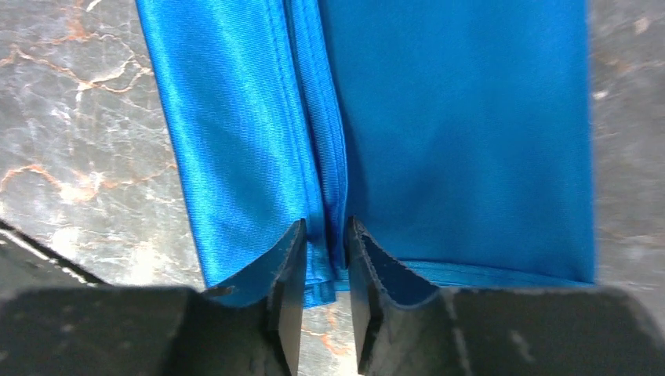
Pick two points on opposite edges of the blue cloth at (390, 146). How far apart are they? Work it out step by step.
Physical span ≈ 16.9 cm
Edges: (175, 154), (589, 140)
Span in the image = √((589 − 175)² + (154 − 140)²) = 414 px
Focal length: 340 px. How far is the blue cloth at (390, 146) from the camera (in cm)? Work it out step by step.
Depth = focal length × physical span ÷ span in the image = 340 × 16.9 ÷ 414 = 13.9 cm
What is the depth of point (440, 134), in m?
0.135
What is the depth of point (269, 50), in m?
0.141
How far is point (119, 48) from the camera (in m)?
0.169
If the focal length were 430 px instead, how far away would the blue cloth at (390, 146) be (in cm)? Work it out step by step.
Depth = focal length × physical span ÷ span in the image = 430 × 16.9 ÷ 414 = 17.6 cm
